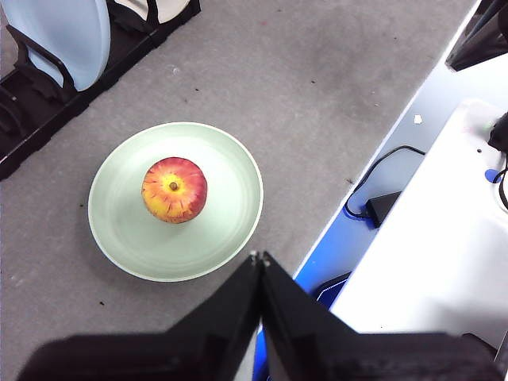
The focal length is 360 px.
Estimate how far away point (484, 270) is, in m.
0.411
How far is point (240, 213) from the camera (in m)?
0.434
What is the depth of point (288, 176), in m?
0.463
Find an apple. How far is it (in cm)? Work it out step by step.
Pixel: (173, 190)
Opposite edges: (174, 157), (174, 223)
Size in the image = 223 - 157 = 66 px
Actual size: about 7.2 cm
Distance = focal length * actual size / size in the image = 360 * 7.2 / 66 = 39.3 cm
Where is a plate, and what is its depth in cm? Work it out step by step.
Pixel: (154, 249)
Opposite edges: (93, 235), (257, 169)
Size in the image = sqrt((257 - 93)^2 + (235 - 169)^2) = 177 px
Actual size: about 20.1 cm
Distance = focal length * actual size / size in the image = 360 * 20.1 / 177 = 40.9 cm
